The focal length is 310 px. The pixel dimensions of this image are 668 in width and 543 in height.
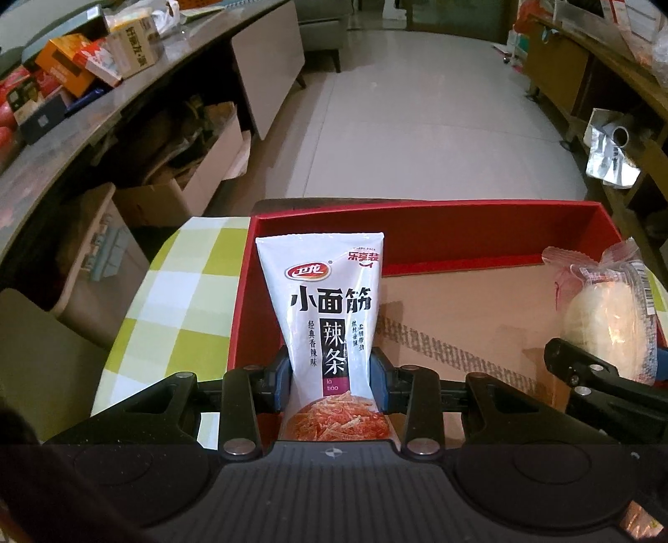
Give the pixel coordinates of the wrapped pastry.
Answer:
(606, 322)

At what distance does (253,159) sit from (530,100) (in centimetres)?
112.1

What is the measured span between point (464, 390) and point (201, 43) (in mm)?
578

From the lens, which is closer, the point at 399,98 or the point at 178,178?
the point at 178,178

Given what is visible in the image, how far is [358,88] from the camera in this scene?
1005 millimetres

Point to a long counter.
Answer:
(84, 125)

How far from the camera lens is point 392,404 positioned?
0.098 meters

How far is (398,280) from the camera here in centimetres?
24.6

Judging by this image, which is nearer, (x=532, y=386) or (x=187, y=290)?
(x=532, y=386)

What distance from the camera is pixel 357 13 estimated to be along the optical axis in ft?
6.577

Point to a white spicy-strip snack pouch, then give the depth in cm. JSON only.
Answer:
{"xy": [328, 318], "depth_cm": 13.9}

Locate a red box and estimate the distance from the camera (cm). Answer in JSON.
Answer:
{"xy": [418, 228], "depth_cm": 22.1}

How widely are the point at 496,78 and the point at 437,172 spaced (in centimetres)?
89.1

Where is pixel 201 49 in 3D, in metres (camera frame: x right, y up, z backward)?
(-0.211, 0.371, -0.360)

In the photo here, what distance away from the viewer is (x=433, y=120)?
84.7 cm

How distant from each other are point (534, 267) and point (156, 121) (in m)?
0.620

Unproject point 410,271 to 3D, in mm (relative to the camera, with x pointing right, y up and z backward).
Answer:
(62, 10, -249)

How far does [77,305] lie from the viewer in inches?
10.15

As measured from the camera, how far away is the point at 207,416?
202mm

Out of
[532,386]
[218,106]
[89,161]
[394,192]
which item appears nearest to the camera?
[532,386]

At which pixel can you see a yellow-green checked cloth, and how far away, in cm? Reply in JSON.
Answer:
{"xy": [175, 301], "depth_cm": 26.0}

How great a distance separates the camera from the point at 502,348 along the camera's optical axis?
205 mm
